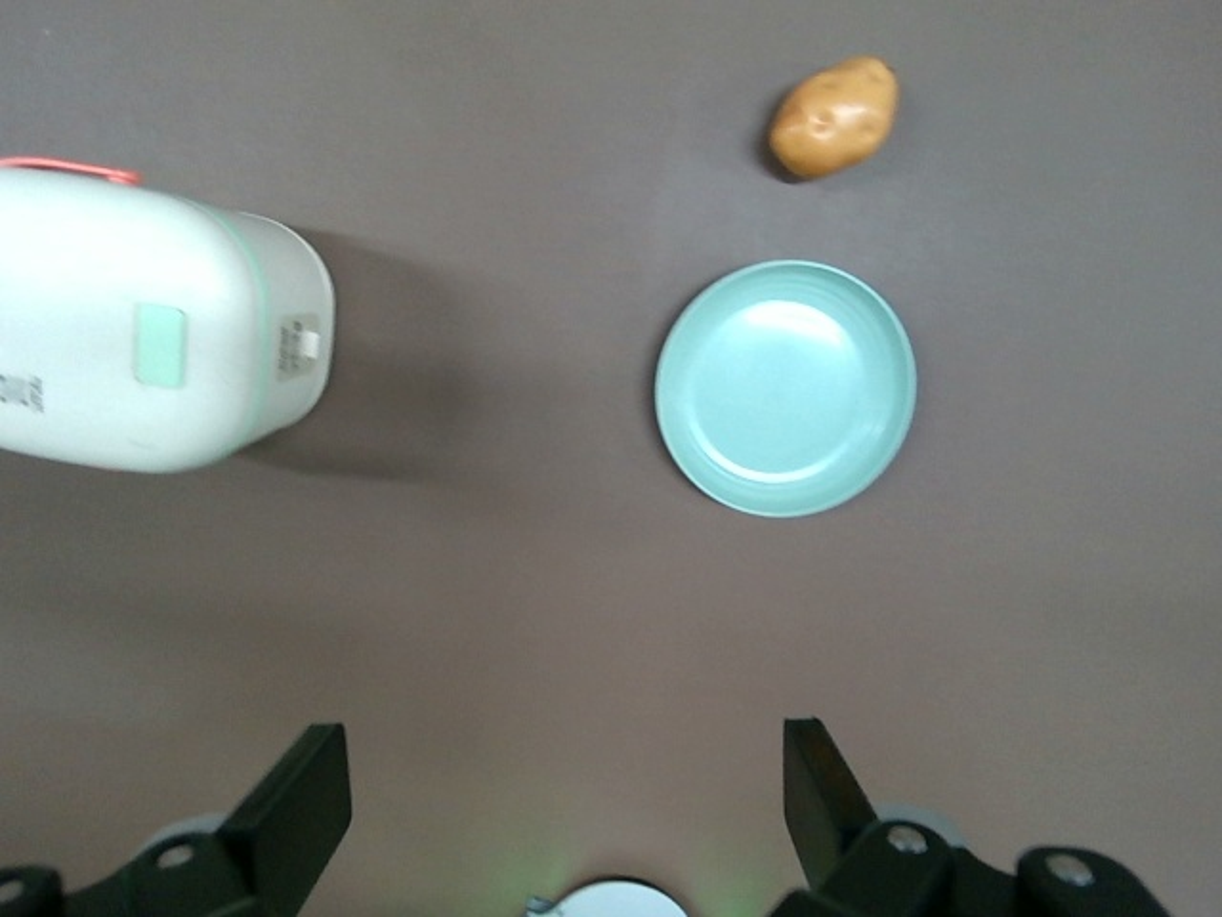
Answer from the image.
How wide does the hand have to open to take the pale green rectangular button near <159, 323>?
Answer:
~2.6cm
What's the span of the pale green rectangular button near <159, 323> along its longest direction?
Answer:
~4.4cm
Can you tell how far the pale green rectangular button near <159, 323> is from the camera?
Answer:
~39.9cm
